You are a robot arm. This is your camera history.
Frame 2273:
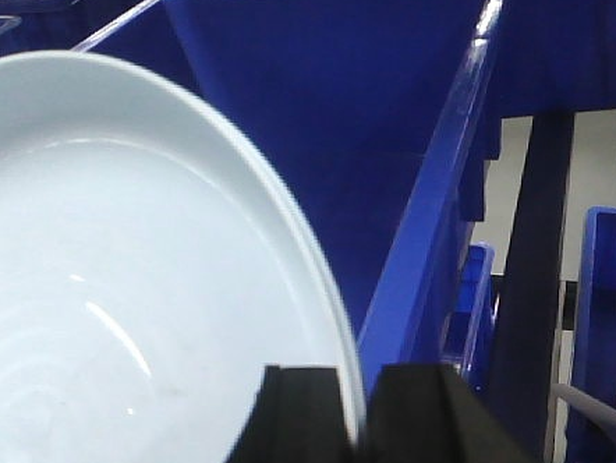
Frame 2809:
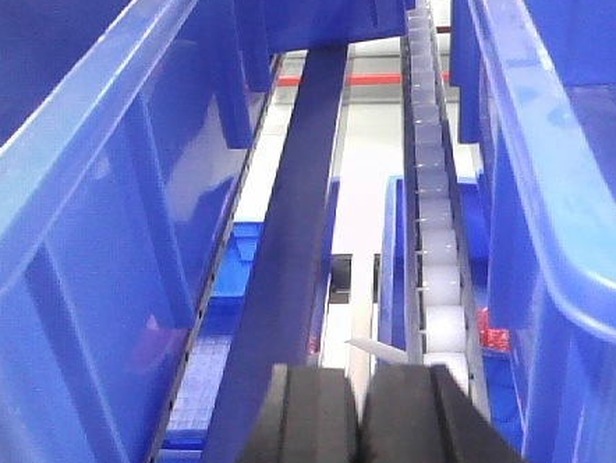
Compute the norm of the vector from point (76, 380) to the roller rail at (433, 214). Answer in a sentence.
The vector from point (76, 380) to the roller rail at (433, 214) has a length of 28.6 cm.
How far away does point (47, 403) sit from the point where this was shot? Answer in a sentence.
The camera is separated from point (47, 403) by 22.8 cm.
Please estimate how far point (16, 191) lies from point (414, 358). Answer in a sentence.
The direct distance between point (16, 191) and point (414, 358) works out to 23.9 cm.
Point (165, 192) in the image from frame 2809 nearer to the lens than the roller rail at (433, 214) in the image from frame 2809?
yes
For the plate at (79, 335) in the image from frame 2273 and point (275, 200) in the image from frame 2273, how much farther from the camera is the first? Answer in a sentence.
Along the optical axis, the plate at (79, 335) in the image from frame 2273 is offset behind point (275, 200) in the image from frame 2273 by 4.2 cm.
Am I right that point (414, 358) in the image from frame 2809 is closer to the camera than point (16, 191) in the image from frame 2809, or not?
no
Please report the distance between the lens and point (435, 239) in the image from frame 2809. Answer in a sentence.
From where the picture was taken, point (435, 239) in the image from frame 2809 is about 44.6 cm away.
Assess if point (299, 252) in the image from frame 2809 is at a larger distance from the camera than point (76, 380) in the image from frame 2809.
yes
